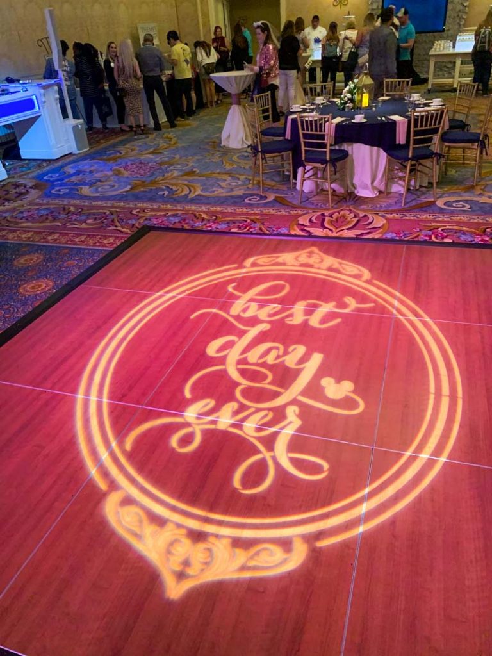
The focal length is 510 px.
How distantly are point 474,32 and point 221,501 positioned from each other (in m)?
12.9

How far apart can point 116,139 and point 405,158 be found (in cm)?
552

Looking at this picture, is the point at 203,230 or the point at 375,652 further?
the point at 203,230

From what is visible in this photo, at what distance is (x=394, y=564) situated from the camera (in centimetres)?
182

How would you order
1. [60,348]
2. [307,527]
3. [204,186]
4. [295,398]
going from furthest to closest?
[204,186] > [60,348] > [295,398] > [307,527]

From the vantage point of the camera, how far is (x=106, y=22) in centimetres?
1066

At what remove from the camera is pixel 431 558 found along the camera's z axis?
1826mm

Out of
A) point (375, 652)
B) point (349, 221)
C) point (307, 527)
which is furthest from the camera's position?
point (349, 221)

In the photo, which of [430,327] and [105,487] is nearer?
[105,487]

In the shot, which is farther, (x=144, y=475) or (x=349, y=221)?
(x=349, y=221)

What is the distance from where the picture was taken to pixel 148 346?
307cm

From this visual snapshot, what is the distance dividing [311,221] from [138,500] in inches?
130

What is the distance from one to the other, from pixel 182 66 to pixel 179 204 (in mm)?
4975

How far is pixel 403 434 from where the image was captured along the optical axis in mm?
2354

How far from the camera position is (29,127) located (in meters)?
7.57

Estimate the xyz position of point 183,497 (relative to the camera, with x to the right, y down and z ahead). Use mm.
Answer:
(-262, 711, 2131)

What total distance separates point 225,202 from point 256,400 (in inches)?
129

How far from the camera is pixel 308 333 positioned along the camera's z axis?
3098 millimetres

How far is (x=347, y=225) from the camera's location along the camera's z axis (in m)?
4.61

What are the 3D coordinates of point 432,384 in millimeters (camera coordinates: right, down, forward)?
(965, 290, 2625)

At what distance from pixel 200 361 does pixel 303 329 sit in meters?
0.68

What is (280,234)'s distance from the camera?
4.48m

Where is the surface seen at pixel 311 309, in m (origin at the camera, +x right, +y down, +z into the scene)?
(0.43, -0.12, 3.33)
